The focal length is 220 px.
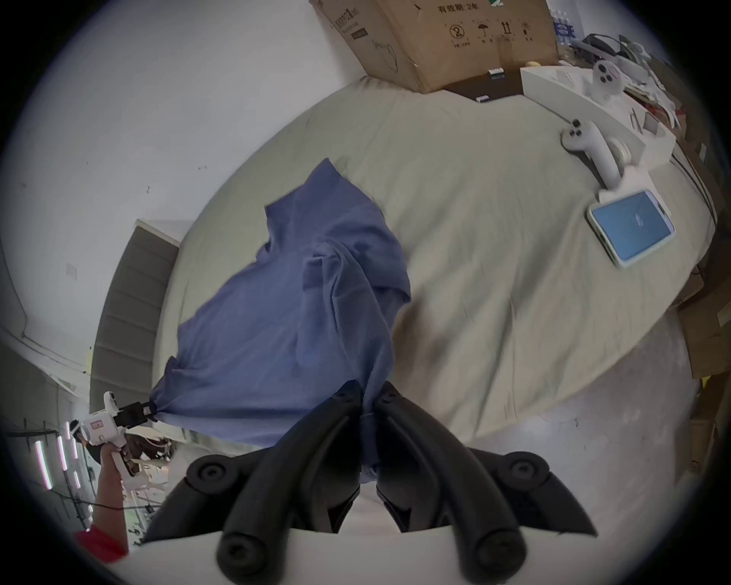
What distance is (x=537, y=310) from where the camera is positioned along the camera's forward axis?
0.15 metres

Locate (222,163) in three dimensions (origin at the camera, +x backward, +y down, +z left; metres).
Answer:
(-0.842, -0.676, 0.747)

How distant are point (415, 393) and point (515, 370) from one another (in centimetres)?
8.9

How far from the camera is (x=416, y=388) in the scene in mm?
178

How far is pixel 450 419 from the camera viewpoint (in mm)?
154

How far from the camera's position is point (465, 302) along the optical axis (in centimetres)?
18.5

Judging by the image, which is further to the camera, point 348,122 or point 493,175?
point 348,122

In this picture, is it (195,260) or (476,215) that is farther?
(195,260)

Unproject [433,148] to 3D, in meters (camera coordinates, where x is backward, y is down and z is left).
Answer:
(-0.273, -0.220, -0.105)

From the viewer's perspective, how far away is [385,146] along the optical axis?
32.7 centimetres

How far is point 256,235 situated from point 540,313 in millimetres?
490

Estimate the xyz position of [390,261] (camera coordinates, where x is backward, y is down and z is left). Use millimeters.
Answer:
(-227, -33, -26)

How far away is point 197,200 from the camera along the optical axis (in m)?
0.95

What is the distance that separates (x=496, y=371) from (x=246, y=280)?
15.40 inches

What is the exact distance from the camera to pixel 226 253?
478 millimetres

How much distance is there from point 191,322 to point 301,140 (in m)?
0.61

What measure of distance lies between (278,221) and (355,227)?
0.579 ft

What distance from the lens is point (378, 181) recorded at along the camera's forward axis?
0.30 m

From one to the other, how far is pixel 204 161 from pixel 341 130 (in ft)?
2.94

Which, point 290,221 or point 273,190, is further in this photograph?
point 273,190

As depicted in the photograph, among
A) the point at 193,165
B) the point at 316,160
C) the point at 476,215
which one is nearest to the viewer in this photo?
the point at 476,215

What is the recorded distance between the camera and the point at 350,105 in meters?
0.51

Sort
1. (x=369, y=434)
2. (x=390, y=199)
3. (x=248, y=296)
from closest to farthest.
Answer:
(x=369, y=434) → (x=390, y=199) → (x=248, y=296)
